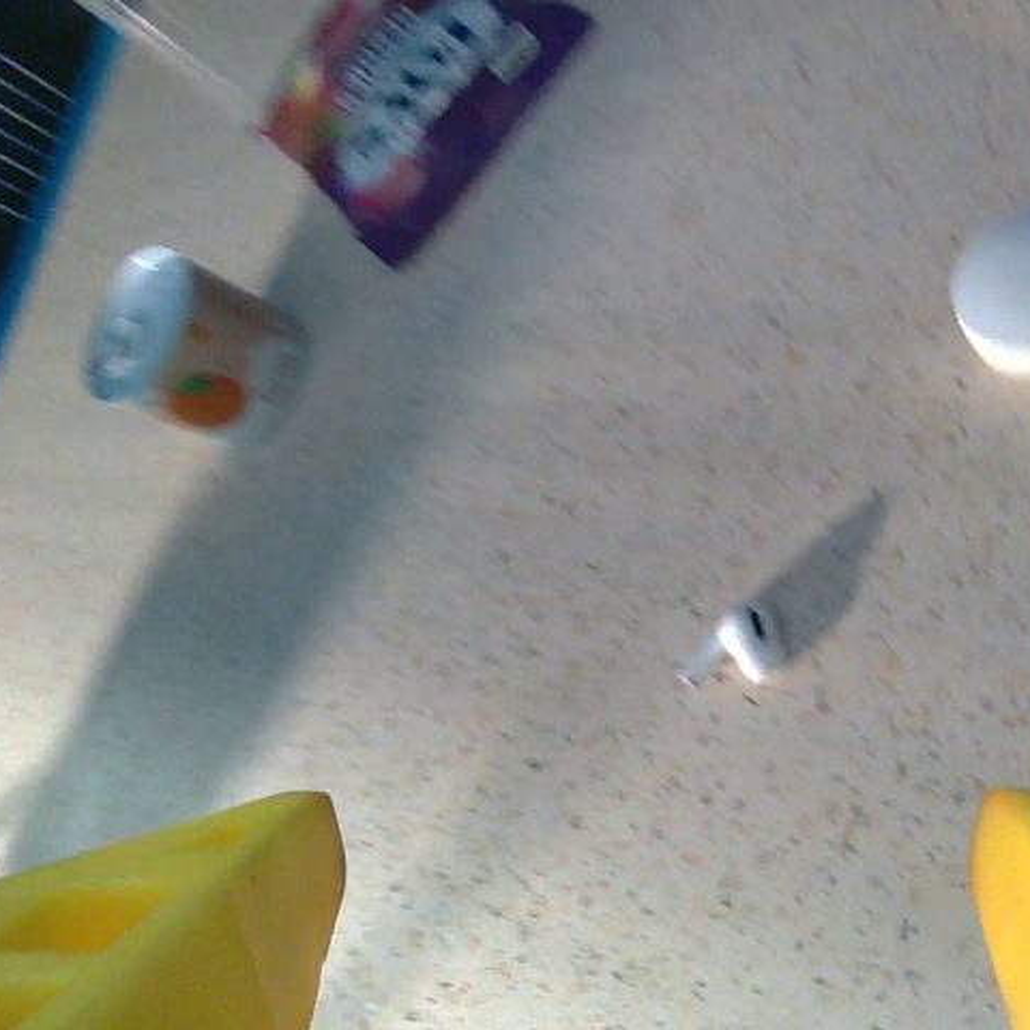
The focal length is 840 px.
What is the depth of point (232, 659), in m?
0.368
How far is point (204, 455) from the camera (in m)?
0.425
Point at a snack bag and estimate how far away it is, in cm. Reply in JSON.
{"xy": [404, 95], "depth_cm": 36.1}
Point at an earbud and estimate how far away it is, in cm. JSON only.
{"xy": [747, 638], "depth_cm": 23.0}
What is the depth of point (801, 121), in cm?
28.6
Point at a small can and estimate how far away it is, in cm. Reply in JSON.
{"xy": [189, 348], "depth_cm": 35.4}
